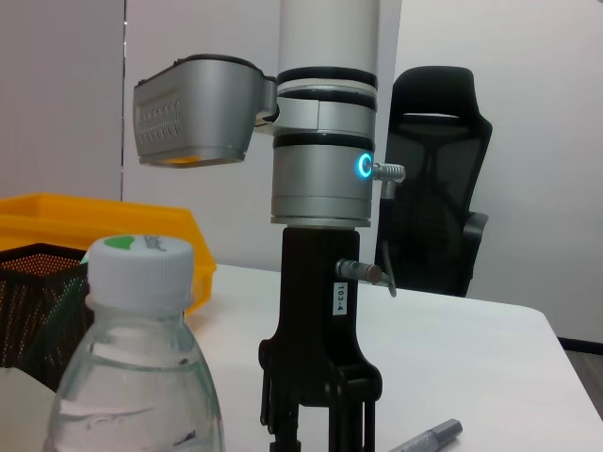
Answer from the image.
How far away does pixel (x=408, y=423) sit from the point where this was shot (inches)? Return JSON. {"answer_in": 17.4}
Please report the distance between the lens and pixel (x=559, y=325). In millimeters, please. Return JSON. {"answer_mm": 2491}
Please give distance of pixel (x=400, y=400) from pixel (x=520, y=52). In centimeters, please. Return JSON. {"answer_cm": 214.3}
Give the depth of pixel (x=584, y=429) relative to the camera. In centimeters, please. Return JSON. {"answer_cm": 45.1}
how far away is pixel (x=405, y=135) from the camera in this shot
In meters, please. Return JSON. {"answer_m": 2.266}
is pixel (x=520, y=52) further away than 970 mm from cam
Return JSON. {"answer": true}
